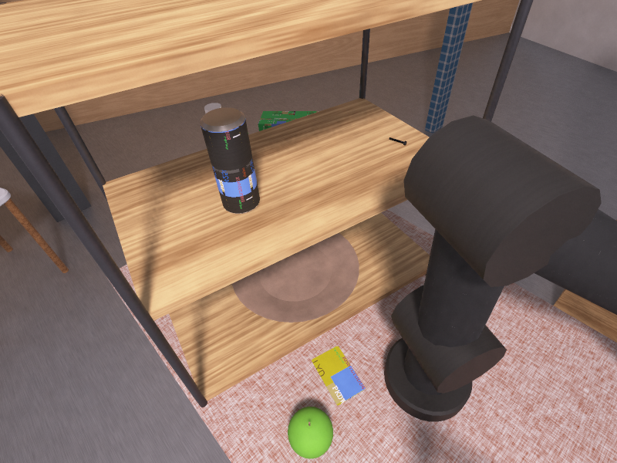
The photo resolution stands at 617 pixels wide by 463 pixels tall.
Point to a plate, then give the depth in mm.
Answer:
(302,282), 708 mm

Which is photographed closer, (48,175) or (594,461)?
(48,175)

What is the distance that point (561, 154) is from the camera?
2138 mm

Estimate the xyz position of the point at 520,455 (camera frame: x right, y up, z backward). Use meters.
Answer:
(0.298, -0.315, -0.503)

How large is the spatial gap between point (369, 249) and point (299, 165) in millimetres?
281

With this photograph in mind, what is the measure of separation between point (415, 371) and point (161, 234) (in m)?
0.404

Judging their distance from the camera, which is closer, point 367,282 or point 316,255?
point 367,282

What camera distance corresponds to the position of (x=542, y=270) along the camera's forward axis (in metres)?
0.312

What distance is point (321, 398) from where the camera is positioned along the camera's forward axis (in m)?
0.569

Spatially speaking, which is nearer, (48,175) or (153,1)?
(48,175)

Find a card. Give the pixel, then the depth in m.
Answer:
[338,375], 0.593 m

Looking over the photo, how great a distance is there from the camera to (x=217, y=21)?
306 mm

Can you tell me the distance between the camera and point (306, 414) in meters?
0.499

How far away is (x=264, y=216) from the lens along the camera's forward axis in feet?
1.617

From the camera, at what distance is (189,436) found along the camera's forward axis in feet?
3.768

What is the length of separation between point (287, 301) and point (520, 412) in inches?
16.22

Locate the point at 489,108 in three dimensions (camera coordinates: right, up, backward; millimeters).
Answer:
(248, 169, -491)

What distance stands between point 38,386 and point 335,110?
1419 mm

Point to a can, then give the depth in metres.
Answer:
[231,158], 0.430 metres

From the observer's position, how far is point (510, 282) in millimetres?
296
